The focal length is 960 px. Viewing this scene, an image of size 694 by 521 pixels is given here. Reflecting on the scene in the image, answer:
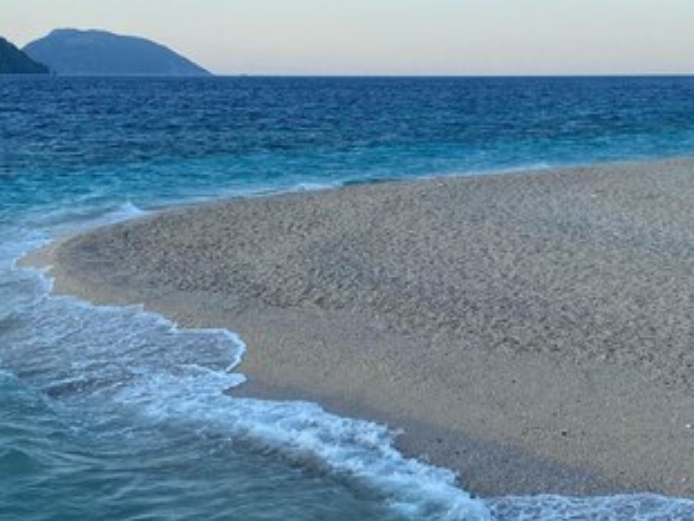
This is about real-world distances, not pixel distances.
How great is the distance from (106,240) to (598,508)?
15.7 meters

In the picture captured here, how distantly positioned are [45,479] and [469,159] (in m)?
36.3

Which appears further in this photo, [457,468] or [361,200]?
[361,200]

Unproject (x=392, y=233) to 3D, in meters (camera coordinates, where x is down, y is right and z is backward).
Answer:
(-0.62, 1.07, -22.27)

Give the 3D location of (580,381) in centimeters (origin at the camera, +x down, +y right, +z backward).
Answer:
(155, 300, -1221)

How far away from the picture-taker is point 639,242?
20.5 m

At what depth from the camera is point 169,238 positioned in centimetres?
2274

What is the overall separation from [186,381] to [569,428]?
5.26 meters

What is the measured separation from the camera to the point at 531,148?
5018 cm

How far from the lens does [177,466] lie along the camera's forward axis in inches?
419

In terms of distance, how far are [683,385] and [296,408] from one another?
487 cm

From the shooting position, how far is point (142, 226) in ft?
79.2

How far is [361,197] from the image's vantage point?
27909mm

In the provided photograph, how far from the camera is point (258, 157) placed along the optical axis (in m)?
44.8

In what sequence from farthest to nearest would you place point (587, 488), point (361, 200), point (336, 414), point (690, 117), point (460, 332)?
point (690, 117) > point (361, 200) > point (460, 332) > point (336, 414) > point (587, 488)

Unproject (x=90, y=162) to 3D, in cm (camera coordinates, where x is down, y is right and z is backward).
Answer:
(-426, -1110, -4187)

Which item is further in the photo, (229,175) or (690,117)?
(690,117)

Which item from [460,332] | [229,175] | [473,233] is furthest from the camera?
[229,175]

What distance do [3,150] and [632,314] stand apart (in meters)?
37.5

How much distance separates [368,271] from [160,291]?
3926 mm

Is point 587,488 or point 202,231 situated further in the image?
point 202,231

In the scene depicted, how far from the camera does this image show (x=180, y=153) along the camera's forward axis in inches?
1805

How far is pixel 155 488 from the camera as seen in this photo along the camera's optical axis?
10.1 meters
